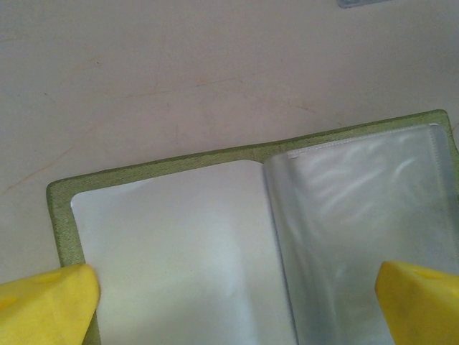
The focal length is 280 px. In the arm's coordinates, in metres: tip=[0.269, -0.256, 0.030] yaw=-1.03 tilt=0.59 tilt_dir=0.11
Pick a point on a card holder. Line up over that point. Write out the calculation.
Card holder: pixel (216, 238)
Where the gripper would land: (225, 267)
Gap right in the image ≈ -0.003 m
Gap up in the image ≈ 0.011 m
Image right, in the arm's axes = (cos(yaw), sin(yaw)) = (cos(-1.03), sin(-1.03)) = (0.515, -0.857)
Image up, in the arm's axes = (-sin(yaw), cos(yaw)) = (0.857, 0.515)
Move = gap right × image right + gap up × image up = -0.003 × (0.515, -0.857) + 0.011 × (0.857, 0.515) = (0.008, 0.008) m
New position = tip + move = (0.269, -0.256) + (0.008, 0.008) = (0.277, -0.248) m
Length of the move = √(0.008² + 0.008²) = 0.011 m
Lined up before moving (within 0.02 m)? 0.011 < 0.02, so yes
